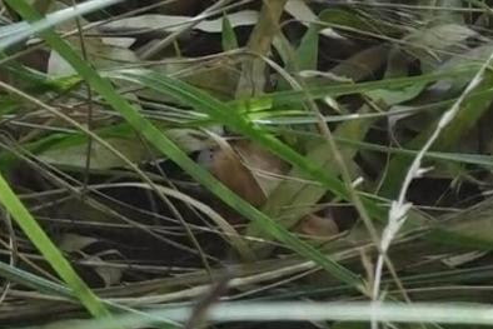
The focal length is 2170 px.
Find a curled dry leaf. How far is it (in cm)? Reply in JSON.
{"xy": [262, 182], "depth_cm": 103.2}
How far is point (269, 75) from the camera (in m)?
1.071
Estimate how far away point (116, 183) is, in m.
1.000
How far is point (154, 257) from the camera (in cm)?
101.8
